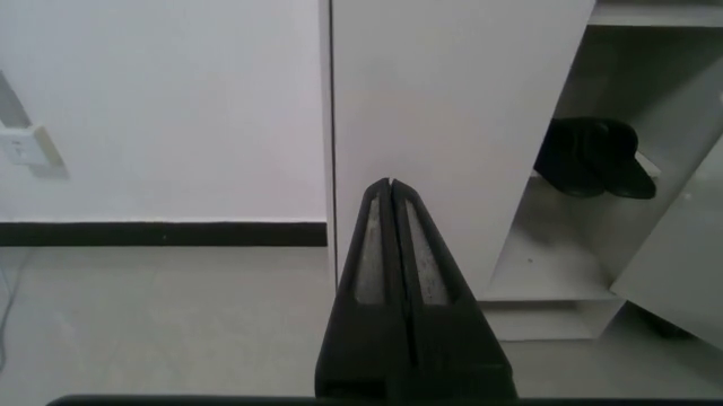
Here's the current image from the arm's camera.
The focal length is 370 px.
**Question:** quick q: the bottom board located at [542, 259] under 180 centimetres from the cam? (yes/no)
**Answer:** Yes.

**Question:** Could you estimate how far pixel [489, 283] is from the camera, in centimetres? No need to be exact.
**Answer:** Approximately 68 centimetres.

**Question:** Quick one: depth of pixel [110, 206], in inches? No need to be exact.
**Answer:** Approximately 34 inches.

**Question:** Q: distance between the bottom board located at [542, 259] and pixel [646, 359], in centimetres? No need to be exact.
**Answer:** Approximately 31 centimetres.

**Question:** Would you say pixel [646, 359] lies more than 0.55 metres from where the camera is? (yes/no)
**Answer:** Yes.

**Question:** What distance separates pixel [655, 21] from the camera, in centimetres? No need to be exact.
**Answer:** Approximately 43 centimetres.

